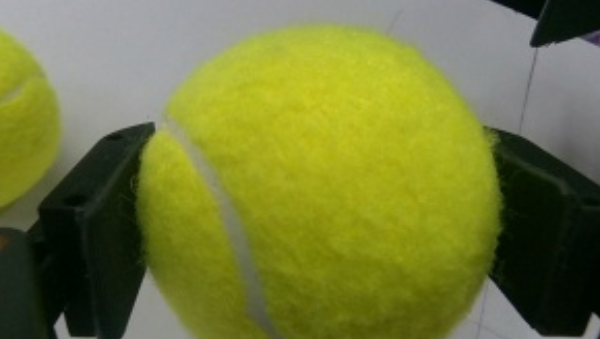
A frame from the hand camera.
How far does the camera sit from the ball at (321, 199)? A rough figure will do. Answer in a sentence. Measured from the camera, the ball at (321, 199) is 72 millimetres away.
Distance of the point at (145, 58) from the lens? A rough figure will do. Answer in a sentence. The camera's distance to the point at (145, 58) comes out to 228 millimetres.
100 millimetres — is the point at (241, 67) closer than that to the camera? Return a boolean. True
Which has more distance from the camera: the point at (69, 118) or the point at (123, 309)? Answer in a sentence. Of the point at (123, 309) and the point at (69, 118), the one farther from the camera is the point at (69, 118).
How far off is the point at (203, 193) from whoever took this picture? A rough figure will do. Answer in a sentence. The distance from the camera to the point at (203, 193) is 76 millimetres.
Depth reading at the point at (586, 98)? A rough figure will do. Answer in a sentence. The point at (586, 98) sits 291 millimetres from the camera.
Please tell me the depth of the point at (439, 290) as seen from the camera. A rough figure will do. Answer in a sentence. From the viewpoint of this photo, the point at (439, 290) is 78 millimetres away.
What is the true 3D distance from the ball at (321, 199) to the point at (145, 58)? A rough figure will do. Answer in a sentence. Between the ball at (321, 199) and the point at (145, 58), the distance is 187 millimetres.
